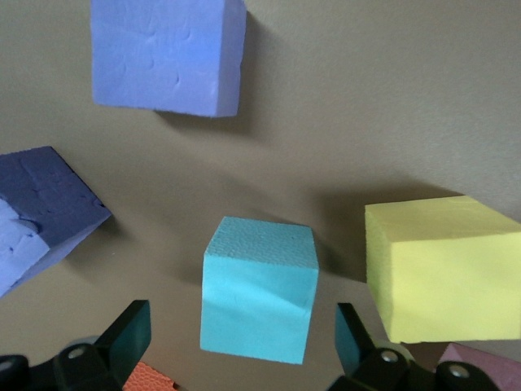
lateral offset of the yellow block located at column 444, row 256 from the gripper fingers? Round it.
Right: 10 centimetres
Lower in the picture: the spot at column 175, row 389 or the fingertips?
The spot at column 175, row 389
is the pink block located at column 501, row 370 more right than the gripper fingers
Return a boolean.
True
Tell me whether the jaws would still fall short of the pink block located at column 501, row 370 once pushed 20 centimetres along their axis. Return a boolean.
False
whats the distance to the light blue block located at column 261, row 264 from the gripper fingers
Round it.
Approximately 3 centimetres
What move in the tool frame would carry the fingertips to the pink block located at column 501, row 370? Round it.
Right: 19 centimetres / down: 7 centimetres / forward: 7 centimetres
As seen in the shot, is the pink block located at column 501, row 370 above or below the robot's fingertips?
Below
